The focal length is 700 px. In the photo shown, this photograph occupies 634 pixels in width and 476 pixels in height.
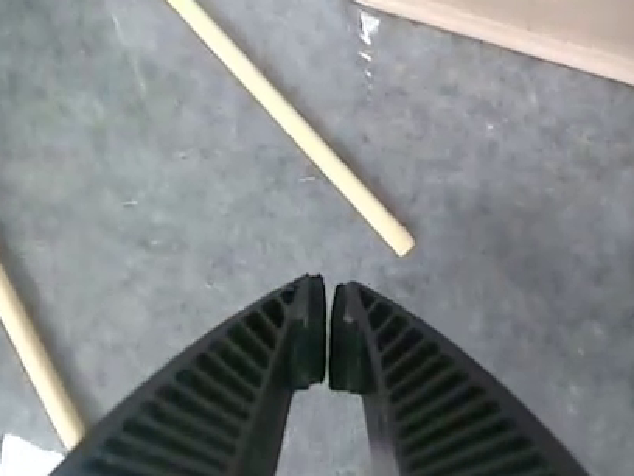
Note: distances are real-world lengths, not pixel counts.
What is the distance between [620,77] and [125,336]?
0.487 ft

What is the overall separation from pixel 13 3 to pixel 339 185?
0.349ft

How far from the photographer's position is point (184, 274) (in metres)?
0.19

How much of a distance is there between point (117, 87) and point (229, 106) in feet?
0.10

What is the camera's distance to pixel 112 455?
91 mm

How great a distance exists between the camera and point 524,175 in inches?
7.25

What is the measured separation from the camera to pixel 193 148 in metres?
0.20

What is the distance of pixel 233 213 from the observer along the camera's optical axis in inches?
7.56

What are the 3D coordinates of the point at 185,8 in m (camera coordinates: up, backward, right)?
(0.064, -0.197, -0.037)

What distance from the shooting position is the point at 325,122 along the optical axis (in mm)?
191

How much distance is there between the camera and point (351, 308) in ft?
0.41

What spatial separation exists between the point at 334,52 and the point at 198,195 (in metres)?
0.05

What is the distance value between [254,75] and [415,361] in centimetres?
11.0

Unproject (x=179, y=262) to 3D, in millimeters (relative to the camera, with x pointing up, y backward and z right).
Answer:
(-6, -193, -36)

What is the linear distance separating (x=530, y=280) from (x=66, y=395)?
12.4 centimetres

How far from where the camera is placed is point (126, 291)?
19.3 cm

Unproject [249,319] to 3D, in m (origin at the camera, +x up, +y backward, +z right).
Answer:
(-0.014, -0.121, -0.011)

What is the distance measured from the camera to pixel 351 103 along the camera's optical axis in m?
0.19
